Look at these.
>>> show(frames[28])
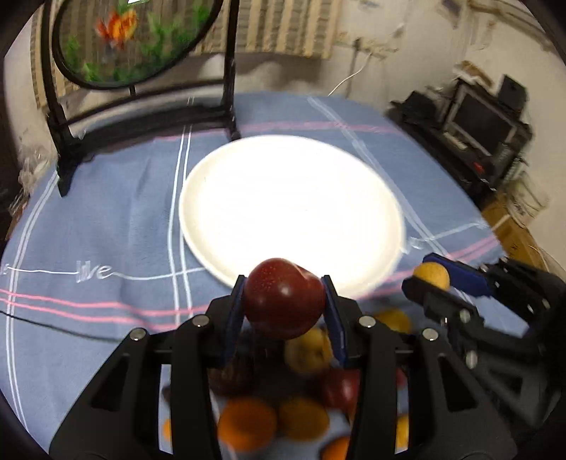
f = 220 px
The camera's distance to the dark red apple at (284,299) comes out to 91 mm.
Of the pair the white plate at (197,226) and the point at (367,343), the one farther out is the white plate at (197,226).
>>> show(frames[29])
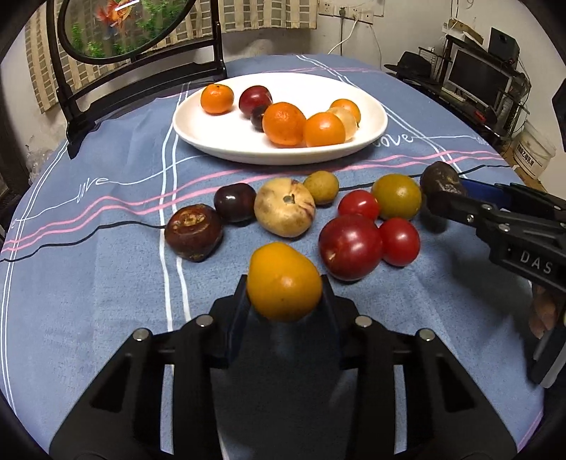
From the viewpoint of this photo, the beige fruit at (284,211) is 134 mm away.
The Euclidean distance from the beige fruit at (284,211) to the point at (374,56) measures 1364 mm.
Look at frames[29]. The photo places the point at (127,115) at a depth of 311 mm.
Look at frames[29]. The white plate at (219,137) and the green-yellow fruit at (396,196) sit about 186 mm from each other.
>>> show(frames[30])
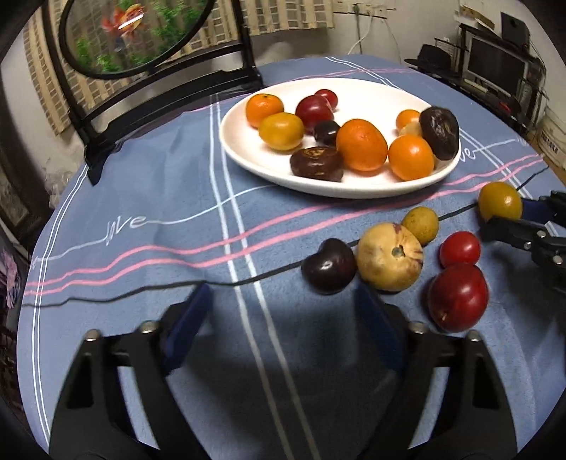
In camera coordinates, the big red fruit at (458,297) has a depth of 77 mm.
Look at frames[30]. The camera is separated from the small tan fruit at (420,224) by 118 mm.
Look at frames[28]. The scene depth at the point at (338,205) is 273 mm.
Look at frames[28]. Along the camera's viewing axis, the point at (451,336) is 79 mm out.
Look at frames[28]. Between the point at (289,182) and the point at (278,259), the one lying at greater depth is the point at (289,182).
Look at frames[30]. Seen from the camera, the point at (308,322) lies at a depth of 114 mm.
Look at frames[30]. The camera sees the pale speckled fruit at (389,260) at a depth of 103 mm.
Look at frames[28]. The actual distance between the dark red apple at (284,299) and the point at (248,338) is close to 84 mm.
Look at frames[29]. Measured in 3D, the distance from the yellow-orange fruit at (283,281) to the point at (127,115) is 450 mm.
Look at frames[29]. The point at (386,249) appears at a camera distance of 124 mm.
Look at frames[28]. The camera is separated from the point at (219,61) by 725 mm.
